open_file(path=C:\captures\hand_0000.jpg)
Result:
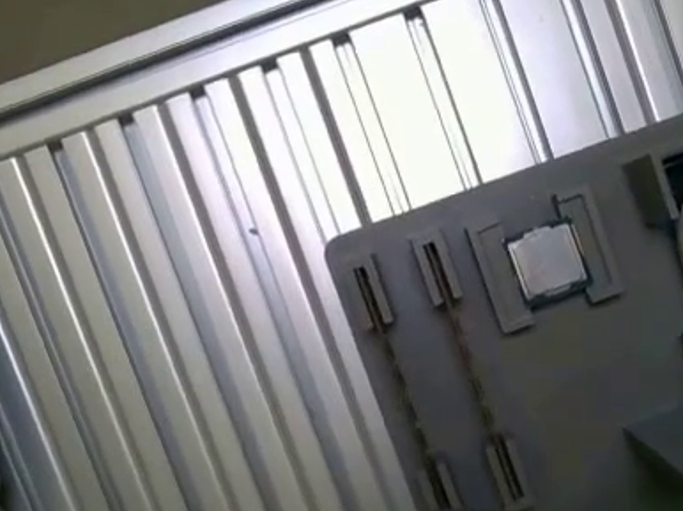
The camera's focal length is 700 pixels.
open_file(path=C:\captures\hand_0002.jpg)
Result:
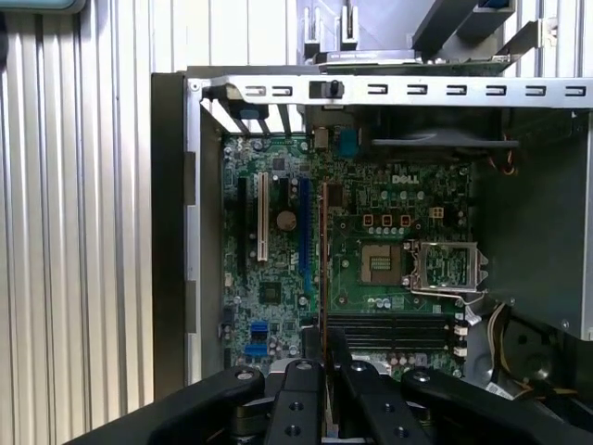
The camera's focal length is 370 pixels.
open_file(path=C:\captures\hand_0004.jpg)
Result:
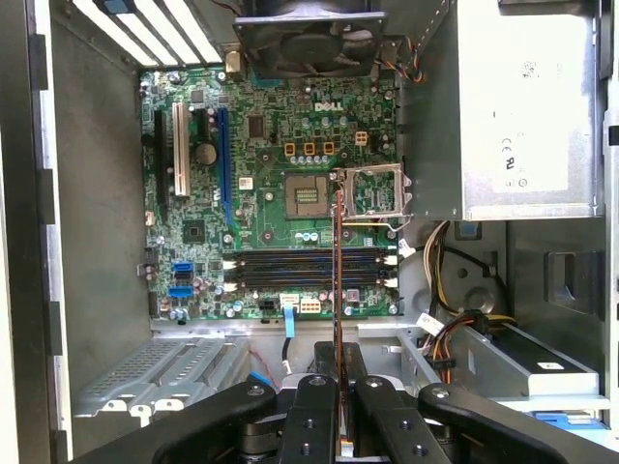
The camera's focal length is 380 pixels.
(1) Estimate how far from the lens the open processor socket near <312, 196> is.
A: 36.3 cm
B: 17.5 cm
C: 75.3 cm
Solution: A
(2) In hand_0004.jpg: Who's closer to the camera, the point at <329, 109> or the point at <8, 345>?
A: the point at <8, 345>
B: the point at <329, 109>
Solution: A
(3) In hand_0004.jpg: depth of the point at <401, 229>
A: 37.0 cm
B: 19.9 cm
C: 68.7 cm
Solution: A
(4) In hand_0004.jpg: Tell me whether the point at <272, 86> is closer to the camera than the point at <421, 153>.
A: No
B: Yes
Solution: A
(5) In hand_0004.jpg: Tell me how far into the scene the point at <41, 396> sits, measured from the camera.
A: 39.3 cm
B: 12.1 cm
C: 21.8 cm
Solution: C
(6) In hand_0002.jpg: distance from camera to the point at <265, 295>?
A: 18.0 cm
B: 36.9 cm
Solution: B
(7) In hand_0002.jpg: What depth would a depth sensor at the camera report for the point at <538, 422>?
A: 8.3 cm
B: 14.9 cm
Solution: A
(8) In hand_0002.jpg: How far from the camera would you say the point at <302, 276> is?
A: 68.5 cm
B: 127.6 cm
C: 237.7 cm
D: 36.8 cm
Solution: D
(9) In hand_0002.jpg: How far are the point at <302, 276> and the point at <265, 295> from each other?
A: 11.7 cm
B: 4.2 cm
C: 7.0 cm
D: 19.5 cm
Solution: B
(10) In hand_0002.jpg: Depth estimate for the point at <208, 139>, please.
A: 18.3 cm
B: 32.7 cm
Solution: B
